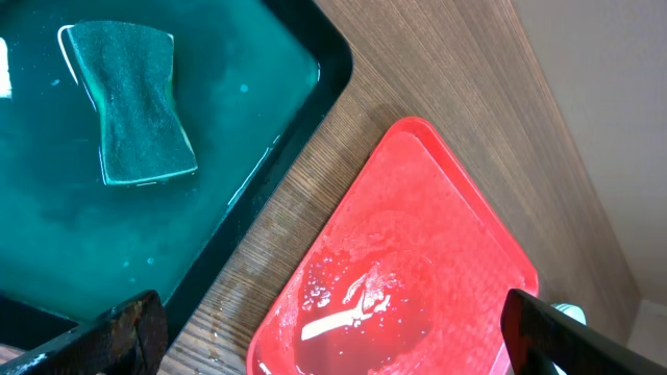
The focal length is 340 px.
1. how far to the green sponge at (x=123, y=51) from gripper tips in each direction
Left by 117mm / up by 59mm / forward by 130mm
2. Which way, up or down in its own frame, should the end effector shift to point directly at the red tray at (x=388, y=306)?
Down
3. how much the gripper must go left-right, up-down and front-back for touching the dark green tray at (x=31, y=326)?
Left by 169mm / down by 80mm / forward by 63mm
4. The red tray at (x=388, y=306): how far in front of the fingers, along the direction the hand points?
199mm
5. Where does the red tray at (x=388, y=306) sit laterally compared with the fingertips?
Right by 58mm
